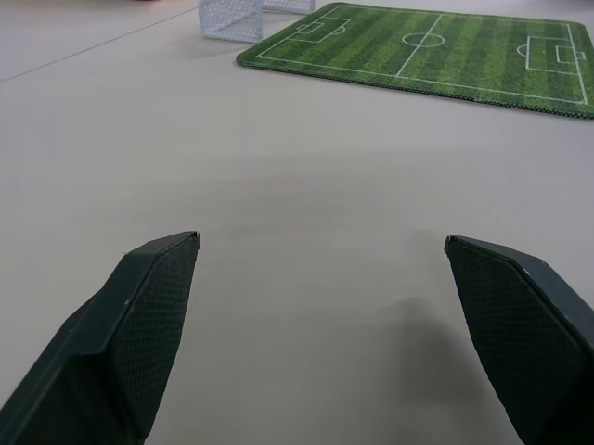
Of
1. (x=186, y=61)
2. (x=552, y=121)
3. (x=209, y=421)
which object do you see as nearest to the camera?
(x=209, y=421)

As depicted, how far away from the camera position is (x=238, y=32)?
31.4cm

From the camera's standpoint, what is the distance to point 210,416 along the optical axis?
8.4cm

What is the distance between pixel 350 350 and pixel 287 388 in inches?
0.77

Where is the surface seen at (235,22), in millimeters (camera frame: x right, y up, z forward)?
(-56, 186, 333)

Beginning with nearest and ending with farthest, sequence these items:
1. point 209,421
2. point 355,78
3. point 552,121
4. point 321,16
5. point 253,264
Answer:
point 209,421 < point 253,264 < point 552,121 < point 355,78 < point 321,16

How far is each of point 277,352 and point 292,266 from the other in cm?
3.0

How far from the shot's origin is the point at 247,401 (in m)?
0.088

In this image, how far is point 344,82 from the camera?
0.780ft

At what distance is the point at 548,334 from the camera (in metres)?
0.062

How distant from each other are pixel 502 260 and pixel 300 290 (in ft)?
0.188

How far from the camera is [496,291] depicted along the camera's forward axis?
0.077 m

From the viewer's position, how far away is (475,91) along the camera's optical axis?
21.4cm

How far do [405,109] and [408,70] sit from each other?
54 mm

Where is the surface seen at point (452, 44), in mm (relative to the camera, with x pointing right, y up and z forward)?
(121, 141, 282)

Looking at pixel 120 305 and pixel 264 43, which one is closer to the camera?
pixel 120 305

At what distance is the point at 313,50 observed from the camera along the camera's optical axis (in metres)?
0.279

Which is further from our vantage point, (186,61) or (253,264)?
(186,61)

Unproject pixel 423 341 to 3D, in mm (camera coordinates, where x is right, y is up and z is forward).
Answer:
(34, -32, 99)

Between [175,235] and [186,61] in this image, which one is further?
[186,61]

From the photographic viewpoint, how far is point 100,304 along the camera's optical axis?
2.46 inches

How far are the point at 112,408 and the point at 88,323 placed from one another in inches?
0.60

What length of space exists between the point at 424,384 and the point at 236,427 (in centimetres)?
4.6
